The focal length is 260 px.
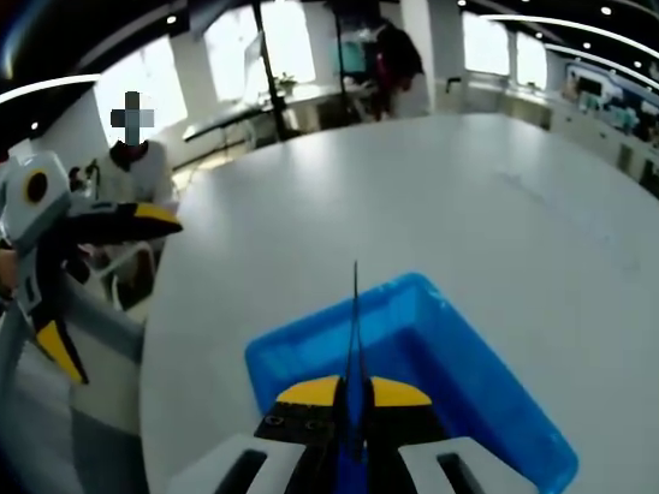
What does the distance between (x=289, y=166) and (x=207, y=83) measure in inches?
154.23

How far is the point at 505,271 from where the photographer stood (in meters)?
0.213

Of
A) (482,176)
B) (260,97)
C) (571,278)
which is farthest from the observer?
(260,97)

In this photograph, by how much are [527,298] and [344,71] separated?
191.9 cm

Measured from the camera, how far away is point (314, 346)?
0.159 meters

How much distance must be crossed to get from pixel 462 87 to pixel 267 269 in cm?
155.5

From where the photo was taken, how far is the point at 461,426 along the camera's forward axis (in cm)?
11.8

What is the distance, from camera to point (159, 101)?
291.1 centimetres

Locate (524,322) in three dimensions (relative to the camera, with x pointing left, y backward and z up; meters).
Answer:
(-0.167, -0.166, -0.065)

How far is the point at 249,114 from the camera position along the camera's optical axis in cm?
68.9

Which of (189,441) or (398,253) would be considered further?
(398,253)

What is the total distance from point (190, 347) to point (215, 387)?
0.055 metres

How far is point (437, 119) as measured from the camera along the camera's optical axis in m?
0.709

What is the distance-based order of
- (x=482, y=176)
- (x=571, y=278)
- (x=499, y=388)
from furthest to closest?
(x=482, y=176) → (x=571, y=278) → (x=499, y=388)

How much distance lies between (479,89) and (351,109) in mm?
1193

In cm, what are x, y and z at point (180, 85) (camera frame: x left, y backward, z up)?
(238.1, -290.0, 249.7)

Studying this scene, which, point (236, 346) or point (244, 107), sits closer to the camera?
point (236, 346)

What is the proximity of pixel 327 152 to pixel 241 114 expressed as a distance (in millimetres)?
359

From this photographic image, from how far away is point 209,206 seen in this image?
0.436m

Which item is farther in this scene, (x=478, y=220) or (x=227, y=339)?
(x=478, y=220)

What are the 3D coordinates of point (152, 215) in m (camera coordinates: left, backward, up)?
(0.152, -0.179, 0.027)

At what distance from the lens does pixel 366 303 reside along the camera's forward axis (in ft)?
0.516

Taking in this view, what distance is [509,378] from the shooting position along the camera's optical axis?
0.310ft
